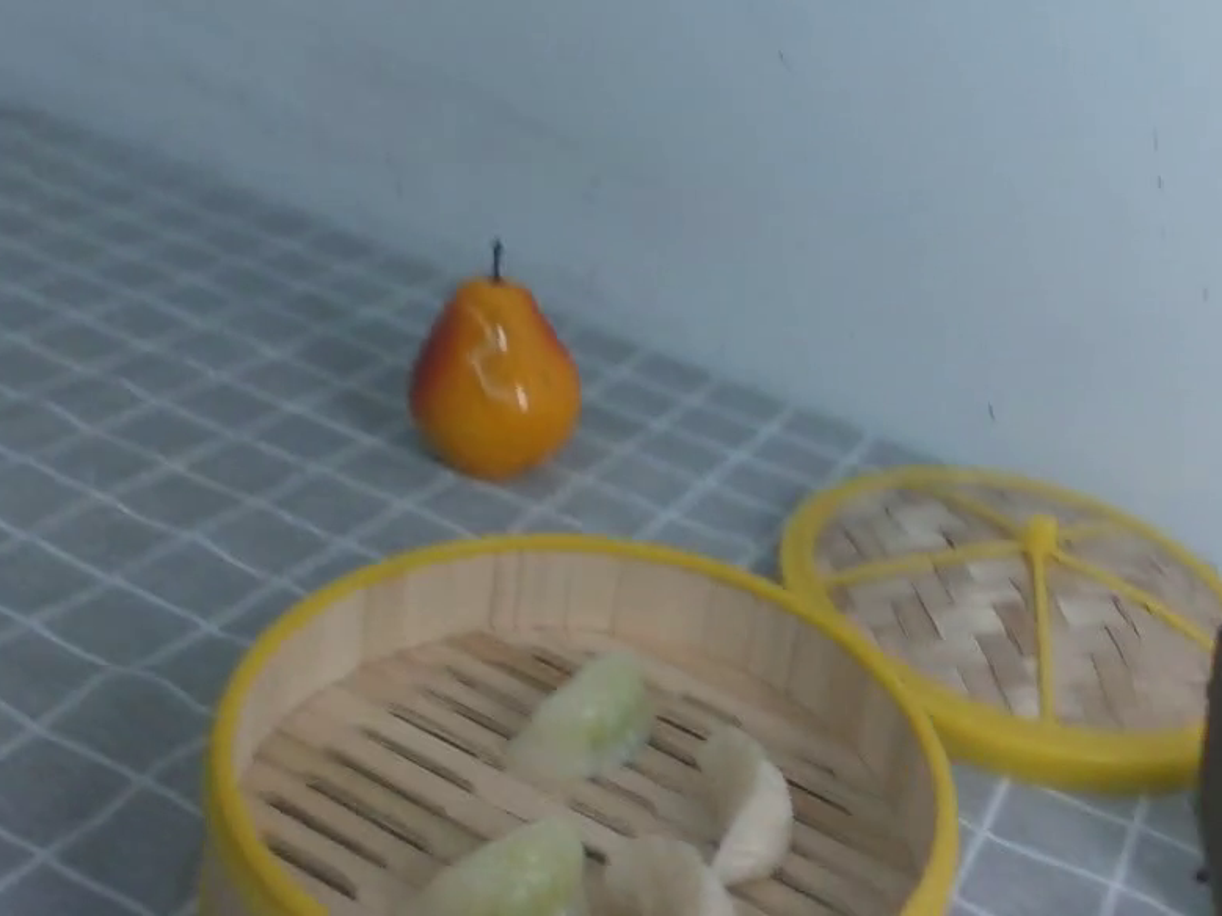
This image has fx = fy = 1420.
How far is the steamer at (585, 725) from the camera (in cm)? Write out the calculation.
True size ≈ 22.1 cm
Opposite edges: (214, 725), (927, 725)
Apparent size = 927 - 214 = 713 px
Depth = focal length · true size / apparent size = 1420 · 22.1 / 713 = 44.0 cm
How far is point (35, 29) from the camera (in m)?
0.915
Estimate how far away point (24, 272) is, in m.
0.854
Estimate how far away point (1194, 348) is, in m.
0.665
